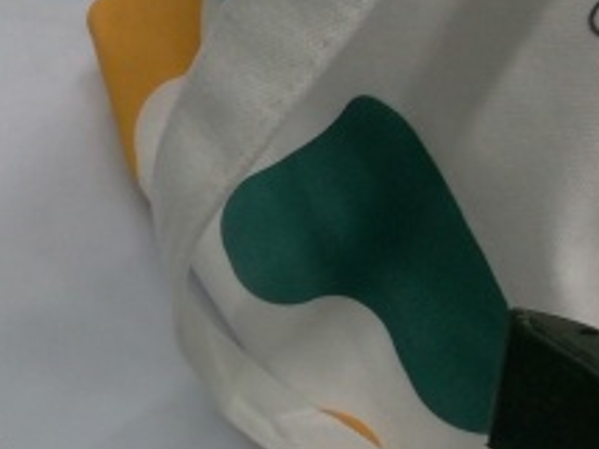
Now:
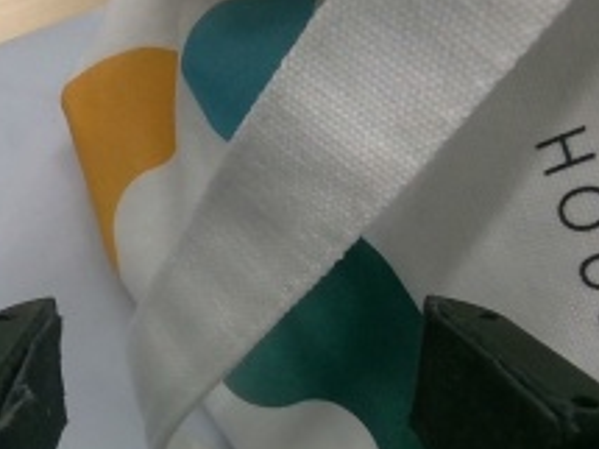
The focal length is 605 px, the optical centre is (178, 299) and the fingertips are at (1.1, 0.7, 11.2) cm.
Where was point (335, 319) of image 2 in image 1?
[351, 209]
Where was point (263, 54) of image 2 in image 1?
out of view
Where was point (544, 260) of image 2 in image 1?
[572, 74]
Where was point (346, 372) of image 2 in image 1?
[362, 263]
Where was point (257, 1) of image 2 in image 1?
out of view
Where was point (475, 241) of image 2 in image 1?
[501, 72]
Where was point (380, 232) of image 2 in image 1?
[402, 90]
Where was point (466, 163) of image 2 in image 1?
out of view
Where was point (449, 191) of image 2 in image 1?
[477, 23]
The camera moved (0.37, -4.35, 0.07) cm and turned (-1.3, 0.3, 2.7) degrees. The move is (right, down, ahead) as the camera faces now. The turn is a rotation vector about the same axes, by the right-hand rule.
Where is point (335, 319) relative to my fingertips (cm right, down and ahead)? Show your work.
In image 1: (351, 209)
Lens distortion: small
With the camera's turn undone = (351, 209) rotated by (1.3, -0.3, -2.7) degrees = (343, 187)
Parallax in y = 187 − 319 = -132 px
Pixels from centre = 187 − 299 = -112 px
Depth = (focal length × move down − pixels from centre × move ahead) / parallax = (605 × (-4.35) − (-112) × 0.07) / (-132) = (-2631.75 − (-7.84)) / (-132) = -2623.91 / (-132) = 19.9 cm
Right of the camera = (x − centre x) × depth / focal length = (335 − 178) × 19.9 / 605 = 5.2 cm
Down from the camera = (y − centre y) × depth / focal length = (319 − 299) × 19.9 / 605 = 0.7 cm
Offset = (right, down, depth) − fingertips = (5.2, 0.7, 19.9) − (1.1, 0.7, 11.2) = (4.1, 0.0, 8.7) cm
Would the fingertips close on that exact spot? no
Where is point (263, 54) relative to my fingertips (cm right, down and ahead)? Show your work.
In image 1: out of view, so can't triangulate
Depth by eye ≈ 20.8 cm
Right of the camera = (x − centre x) × depth / focal length = (263 − 178) × 20.8 / 605 = 2.9 cm
Down from the camera = (y − centre y) × depth / focal length = (54 − 299) × 20.8 / 605 = -8.4 cm
Offset = (right, down, depth) − fingertips = (2.9, -8.4, 20.8) − (1.1, 0.7, 11.2) = (1.8, -9.1, 9.6) cm
Would the fingertips close on that exact spot? no
